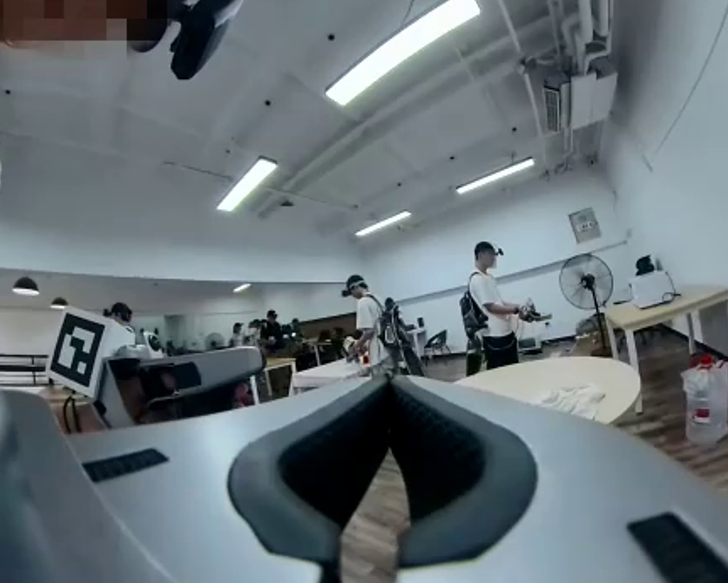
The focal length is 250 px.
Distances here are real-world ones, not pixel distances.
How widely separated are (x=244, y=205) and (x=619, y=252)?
780.9 cm

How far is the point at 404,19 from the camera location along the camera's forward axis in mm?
1694

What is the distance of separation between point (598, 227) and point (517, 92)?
3.346 metres

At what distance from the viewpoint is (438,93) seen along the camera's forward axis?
2.526 meters

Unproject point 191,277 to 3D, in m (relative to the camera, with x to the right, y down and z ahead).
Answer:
(-2.997, -0.149, 4.008)

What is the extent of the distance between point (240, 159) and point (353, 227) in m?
3.629

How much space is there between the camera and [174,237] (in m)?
3.823

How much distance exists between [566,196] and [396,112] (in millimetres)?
4164

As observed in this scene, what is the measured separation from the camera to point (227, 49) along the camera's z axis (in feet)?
5.938

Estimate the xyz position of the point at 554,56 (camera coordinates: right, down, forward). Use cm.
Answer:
(217.7, -260.5, 164.9)

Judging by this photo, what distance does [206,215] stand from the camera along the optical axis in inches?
169.03

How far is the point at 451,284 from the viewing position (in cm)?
594.3

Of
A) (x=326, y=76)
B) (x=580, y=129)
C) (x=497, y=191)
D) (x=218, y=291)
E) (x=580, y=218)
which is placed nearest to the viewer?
(x=326, y=76)

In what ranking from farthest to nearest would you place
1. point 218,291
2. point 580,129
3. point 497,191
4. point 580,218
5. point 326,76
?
point 218,291 > point 497,191 > point 580,218 > point 580,129 > point 326,76

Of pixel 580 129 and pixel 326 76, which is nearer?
pixel 326 76

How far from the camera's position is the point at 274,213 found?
17.745 ft

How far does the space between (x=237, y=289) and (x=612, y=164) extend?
8.962 meters

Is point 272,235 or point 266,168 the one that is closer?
point 266,168

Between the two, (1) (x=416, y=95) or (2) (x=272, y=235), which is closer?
(1) (x=416, y=95)

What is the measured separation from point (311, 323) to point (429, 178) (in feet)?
16.209

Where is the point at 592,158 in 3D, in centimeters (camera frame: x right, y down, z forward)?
(489.2, -268.3, 369.7)

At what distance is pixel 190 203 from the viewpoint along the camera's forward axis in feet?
13.235

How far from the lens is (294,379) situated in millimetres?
3086
